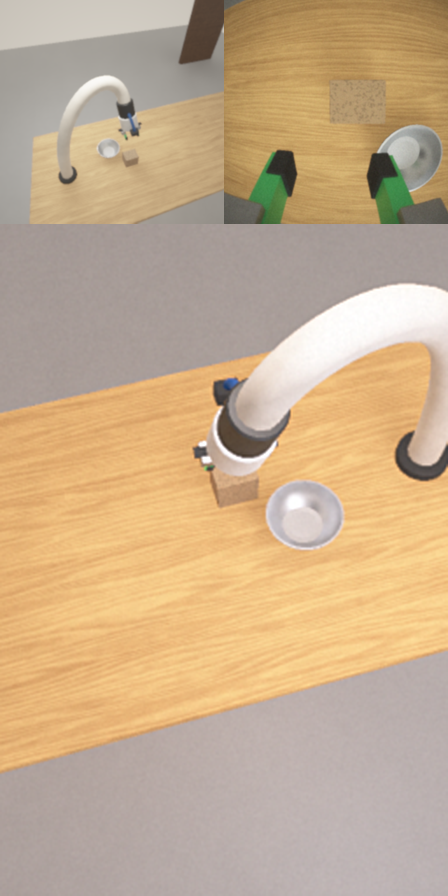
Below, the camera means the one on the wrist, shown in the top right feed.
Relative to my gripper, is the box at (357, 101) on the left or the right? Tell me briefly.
Hmm, right.

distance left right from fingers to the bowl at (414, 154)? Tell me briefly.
Looks like 5.8 inches to the right.

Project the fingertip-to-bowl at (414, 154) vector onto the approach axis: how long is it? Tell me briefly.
Around 4.4 inches forward.

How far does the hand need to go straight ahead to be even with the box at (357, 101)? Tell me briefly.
About 3.6 inches.

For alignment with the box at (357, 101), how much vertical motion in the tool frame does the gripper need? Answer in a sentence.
Offset is 0.4 inches up.

